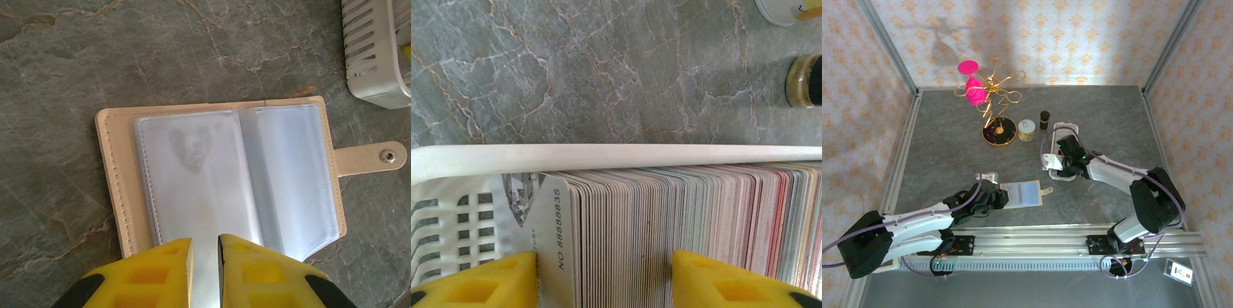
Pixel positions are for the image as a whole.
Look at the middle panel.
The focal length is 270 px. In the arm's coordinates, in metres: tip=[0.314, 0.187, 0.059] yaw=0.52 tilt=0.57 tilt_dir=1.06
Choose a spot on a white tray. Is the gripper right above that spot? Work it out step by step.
White tray: at (589, 154)
Spot straight below the gripper: (606, 263)
Gap right in the picture ≈ -0.005 m
Gap up in the picture ≈ 0.038 m
Picture right, in the arm's axes = (cos(yaw), sin(yaw)) = (cos(0.52), sin(0.52)) = (0.868, 0.497)
Picture up, in the arm's axes = (-sin(yaw), cos(yaw)) = (-0.497, 0.868)
Move = gap right × picture right + gap up × picture up = -0.005 × (0.868, 0.497) + 0.038 × (-0.497, 0.868) = (-0.023, 0.030) m
Target = tip + move = (0.314, 0.187) + (-0.023, 0.030) = (0.291, 0.217) m
Distance to move = √((-0.023)² + 0.030²) = 0.038 m
Lined up (within 0.02 m)? 0.038 ≥ 0.02, so no
